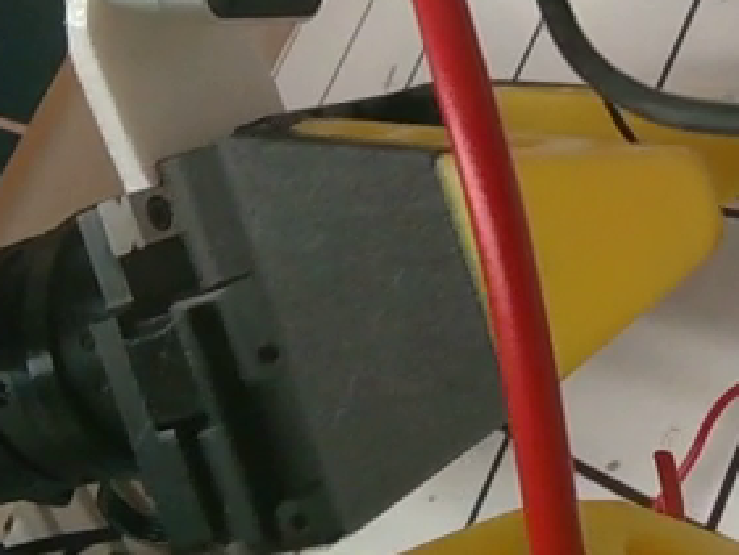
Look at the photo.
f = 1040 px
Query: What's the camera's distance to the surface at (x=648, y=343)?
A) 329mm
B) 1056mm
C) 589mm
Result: A
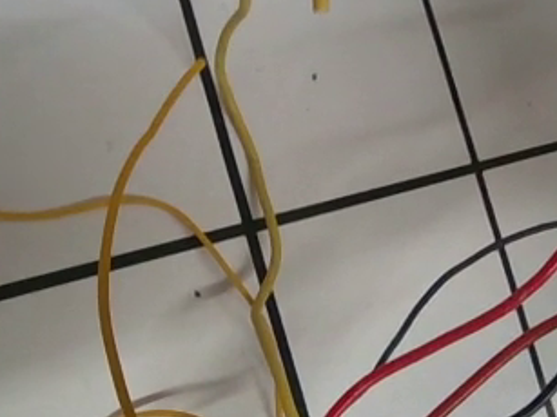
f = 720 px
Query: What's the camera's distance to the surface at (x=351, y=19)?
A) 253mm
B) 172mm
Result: A
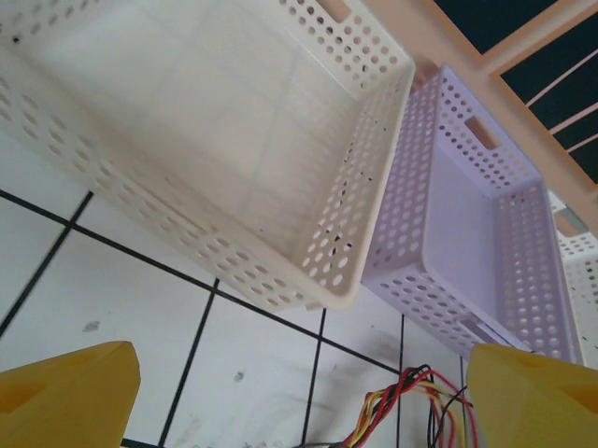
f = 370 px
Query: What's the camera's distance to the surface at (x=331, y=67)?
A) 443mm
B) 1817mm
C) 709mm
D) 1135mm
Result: A
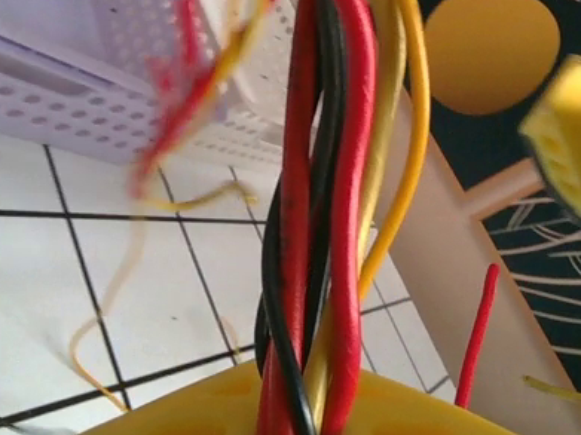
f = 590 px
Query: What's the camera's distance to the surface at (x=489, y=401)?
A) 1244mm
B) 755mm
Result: B
